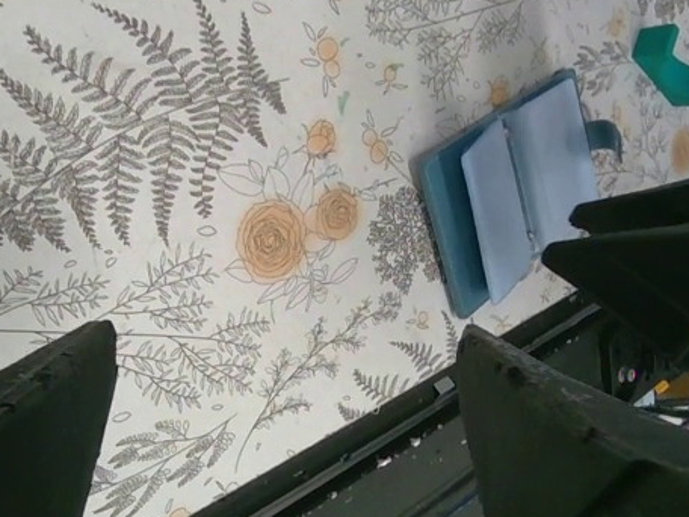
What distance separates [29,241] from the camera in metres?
0.24

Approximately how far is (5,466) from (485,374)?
3.30 inches

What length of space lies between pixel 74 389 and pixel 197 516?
217mm

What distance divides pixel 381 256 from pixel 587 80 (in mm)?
217

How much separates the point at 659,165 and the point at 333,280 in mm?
335

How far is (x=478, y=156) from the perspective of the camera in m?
0.38

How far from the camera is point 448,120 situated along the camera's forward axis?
0.38m

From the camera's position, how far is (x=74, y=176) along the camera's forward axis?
25.2 cm

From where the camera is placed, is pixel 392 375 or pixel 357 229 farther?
pixel 392 375

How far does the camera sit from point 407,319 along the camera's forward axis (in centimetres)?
37.9

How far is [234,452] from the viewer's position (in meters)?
0.32

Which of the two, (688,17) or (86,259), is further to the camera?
(688,17)

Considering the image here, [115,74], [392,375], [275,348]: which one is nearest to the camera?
[115,74]

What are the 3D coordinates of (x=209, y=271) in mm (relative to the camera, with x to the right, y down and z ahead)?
(-62, 6, 295)

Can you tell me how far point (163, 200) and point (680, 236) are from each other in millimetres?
231

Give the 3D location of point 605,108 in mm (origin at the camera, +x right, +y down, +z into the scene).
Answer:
(186, -108, 481)

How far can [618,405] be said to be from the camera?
0.320ft

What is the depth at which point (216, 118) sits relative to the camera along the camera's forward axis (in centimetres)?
28.8

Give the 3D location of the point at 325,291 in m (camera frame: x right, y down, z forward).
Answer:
(-0.011, 0.017, 0.339)

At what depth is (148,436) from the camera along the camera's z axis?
0.933 ft

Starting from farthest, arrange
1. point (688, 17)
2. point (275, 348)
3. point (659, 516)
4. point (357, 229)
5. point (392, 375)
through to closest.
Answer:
point (688, 17)
point (392, 375)
point (357, 229)
point (275, 348)
point (659, 516)

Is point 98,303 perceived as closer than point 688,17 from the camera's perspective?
Yes

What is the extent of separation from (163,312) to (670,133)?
0.45 m
